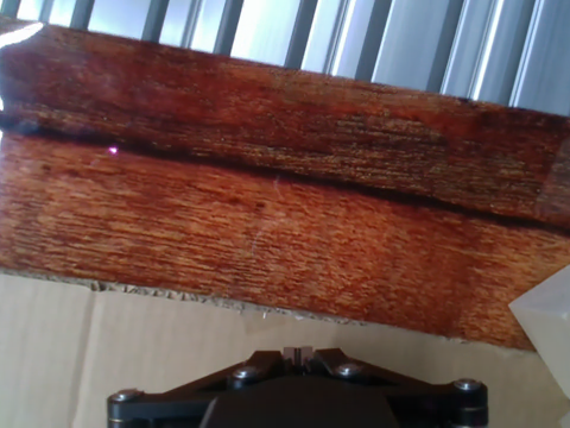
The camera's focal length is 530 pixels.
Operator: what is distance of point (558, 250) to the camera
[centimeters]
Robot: Its depth is about 29.4cm.
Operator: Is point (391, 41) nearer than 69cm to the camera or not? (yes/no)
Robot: Yes.
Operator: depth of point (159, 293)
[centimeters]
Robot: I'd estimate 29.9cm.
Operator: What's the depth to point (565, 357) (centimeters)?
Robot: About 25.8cm from the camera.
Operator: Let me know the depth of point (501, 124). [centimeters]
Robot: Estimated at 29.5cm.
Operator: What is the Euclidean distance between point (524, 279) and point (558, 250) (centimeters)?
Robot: It's about 2.5cm.
